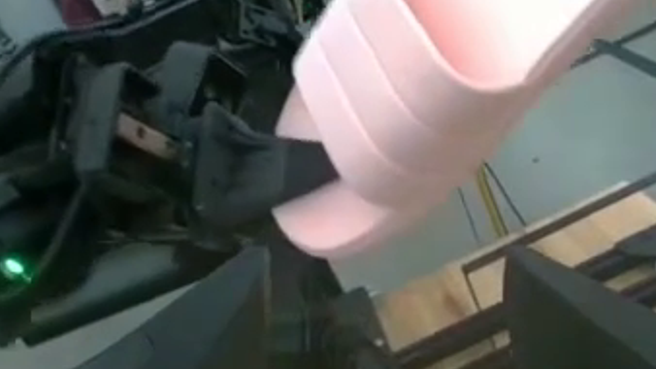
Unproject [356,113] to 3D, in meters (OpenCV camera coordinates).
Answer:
(0.012, -0.030, 0.266)

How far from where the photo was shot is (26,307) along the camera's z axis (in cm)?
31.8

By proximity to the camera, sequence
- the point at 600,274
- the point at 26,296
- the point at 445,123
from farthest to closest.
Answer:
the point at 600,274, the point at 26,296, the point at 445,123

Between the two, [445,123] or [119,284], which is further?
[119,284]

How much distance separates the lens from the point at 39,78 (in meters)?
0.343

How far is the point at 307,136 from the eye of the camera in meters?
0.327

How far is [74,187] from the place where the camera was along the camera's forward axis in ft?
1.136

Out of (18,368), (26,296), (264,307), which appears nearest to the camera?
(264,307)

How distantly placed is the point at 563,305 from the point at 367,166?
18.9cm

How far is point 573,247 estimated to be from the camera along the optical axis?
0.703 meters

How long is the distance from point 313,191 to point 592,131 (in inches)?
91.16

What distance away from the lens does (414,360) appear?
64.7 cm

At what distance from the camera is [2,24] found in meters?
6.343

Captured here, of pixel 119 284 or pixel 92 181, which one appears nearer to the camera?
pixel 92 181

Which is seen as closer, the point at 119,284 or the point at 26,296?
the point at 26,296

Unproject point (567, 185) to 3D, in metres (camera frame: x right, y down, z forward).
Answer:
(0.837, 0.003, 2.183)

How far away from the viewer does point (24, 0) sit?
6.287m

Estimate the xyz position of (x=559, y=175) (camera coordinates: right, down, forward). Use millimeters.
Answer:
(834, -32, 2248)

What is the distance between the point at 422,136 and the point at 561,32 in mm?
68

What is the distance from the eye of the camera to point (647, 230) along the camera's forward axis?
65.8 centimetres

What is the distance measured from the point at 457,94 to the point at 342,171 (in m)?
0.068

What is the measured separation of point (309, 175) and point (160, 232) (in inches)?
3.71

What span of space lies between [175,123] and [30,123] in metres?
0.089
